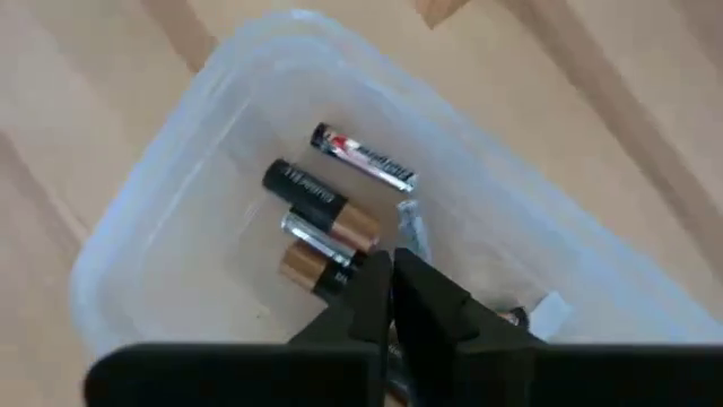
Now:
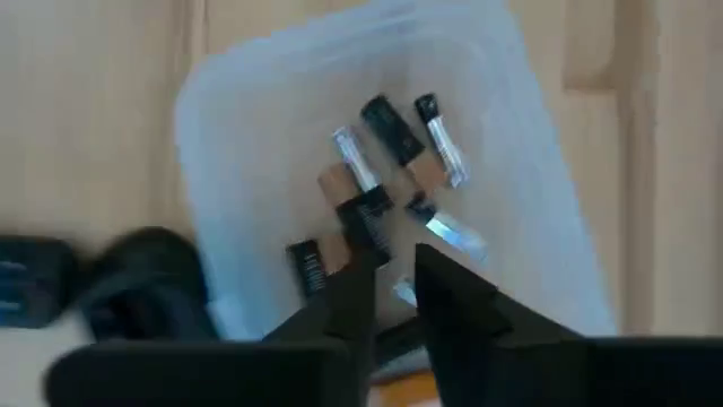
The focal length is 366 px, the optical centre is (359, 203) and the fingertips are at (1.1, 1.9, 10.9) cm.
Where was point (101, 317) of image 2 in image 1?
out of view
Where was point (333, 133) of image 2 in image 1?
[282, 223]
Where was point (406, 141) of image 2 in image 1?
[323, 196]
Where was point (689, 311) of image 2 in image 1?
out of view
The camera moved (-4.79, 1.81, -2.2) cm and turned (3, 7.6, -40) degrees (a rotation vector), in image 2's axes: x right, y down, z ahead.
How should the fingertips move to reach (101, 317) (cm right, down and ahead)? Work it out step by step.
Match in image 1: out of view, so can't triangulate
Depth by eye ≈ 15.6 cm
Right of the camera = (x − centre x) × depth / focal length = (101 − 359) × 15.6 / 366 = -11.0 cm
Down from the camera = (y − centre y) × depth / focal length = (317 − 203) × 15.6 / 366 = 4.9 cm
From the fingertips = (right, down, depth) − fingertips = (-11.0, 4.9, 15.6) − (1.1, 1.9, 10.9) = (-12.1, 3.0, 4.7) cm
Would closing now pinch that exact spot? no
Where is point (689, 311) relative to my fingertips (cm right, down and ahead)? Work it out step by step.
Match in image 1: out of view, so can't triangulate
Depth by eye ≈ 17.1 cm
Right of the camera ≈ 15.7 cm
Down from the camera ≈ 5.1 cm
From the fingertips = (right, down, depth) − fingertips = (15.7, 5.1, 17.1) − (1.1, 1.9, 10.9) = (14.6, 3.2, 6.2) cm
Would closing now pinch that exact spot? no
